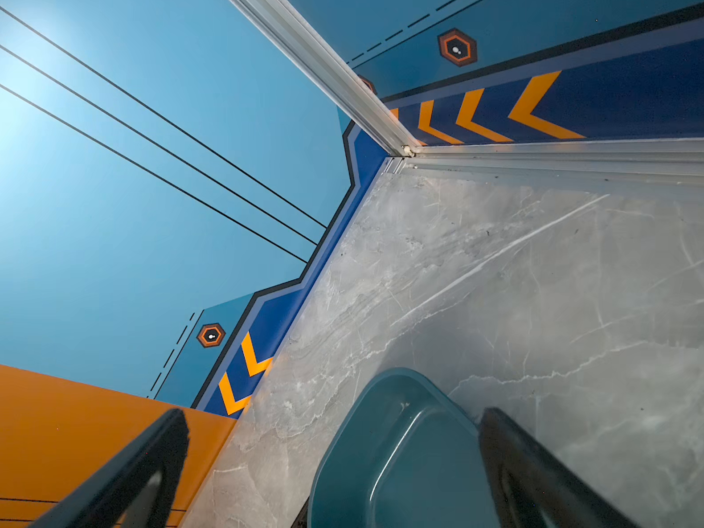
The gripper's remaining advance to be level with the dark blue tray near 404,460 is 10.2 centimetres.
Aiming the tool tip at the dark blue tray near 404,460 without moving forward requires 6.9 centimetres to the right and 19.5 centimetres down.
